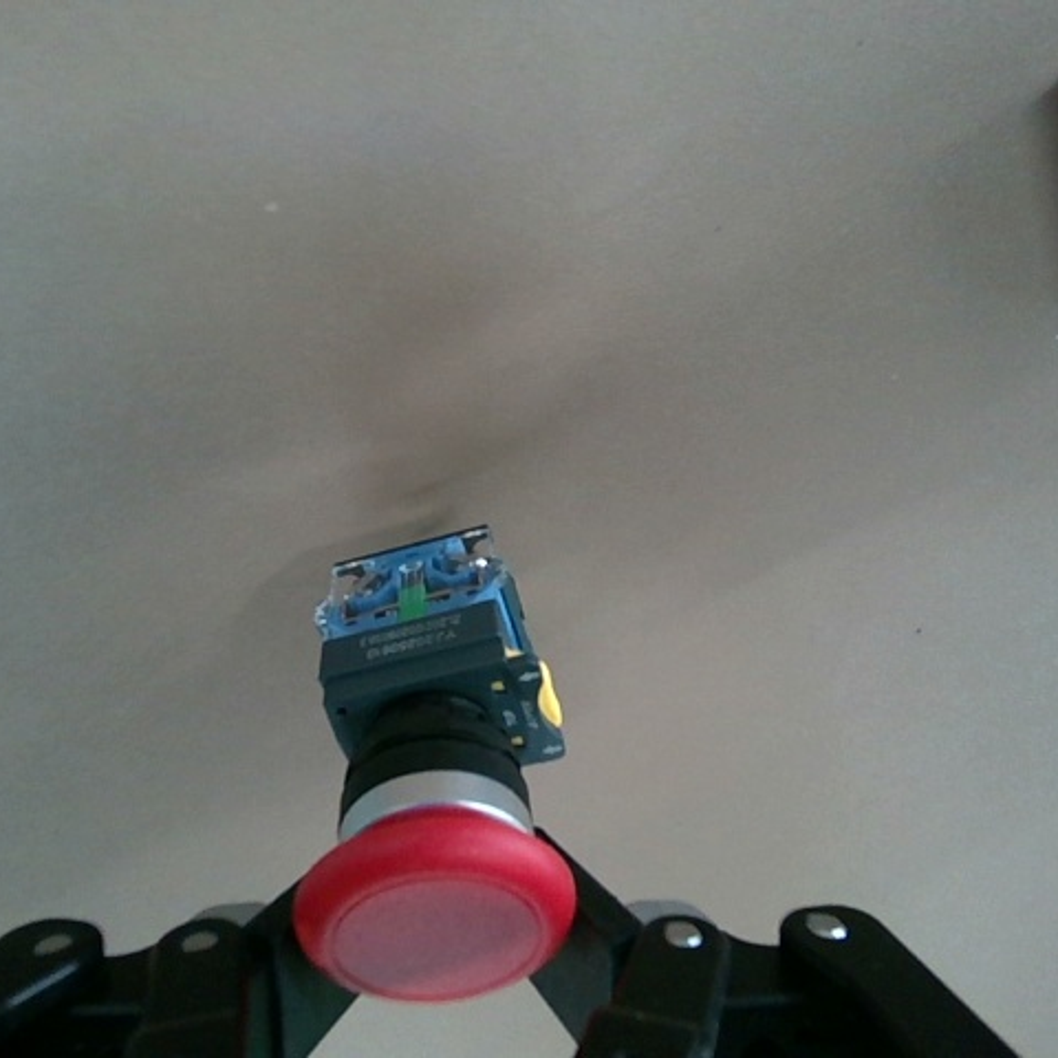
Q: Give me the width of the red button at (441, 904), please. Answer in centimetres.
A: 3.7
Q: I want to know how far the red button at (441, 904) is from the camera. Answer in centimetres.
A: 10.8
